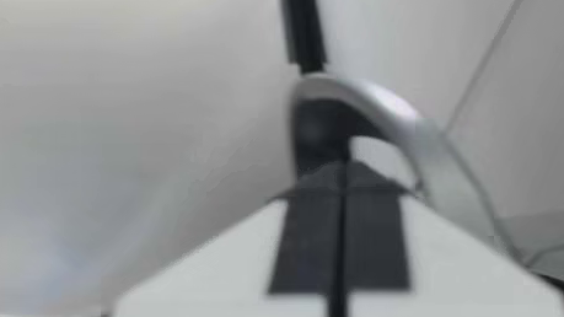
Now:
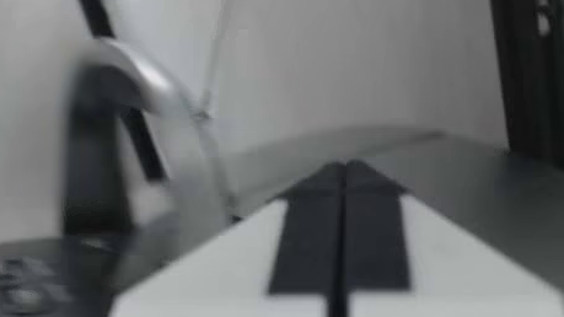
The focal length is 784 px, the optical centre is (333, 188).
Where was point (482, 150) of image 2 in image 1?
out of view
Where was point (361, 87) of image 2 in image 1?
out of view
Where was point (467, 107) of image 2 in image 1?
out of view
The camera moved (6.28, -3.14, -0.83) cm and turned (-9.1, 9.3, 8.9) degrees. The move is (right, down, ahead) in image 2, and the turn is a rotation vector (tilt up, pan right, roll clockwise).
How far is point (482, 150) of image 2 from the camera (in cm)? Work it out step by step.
Match in image 1: out of view, so can't triangulate
Depth ~ 30.2 cm
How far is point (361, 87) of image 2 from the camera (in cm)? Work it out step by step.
Match in image 1: out of view, so can't triangulate
Depth ~ 44.5 cm
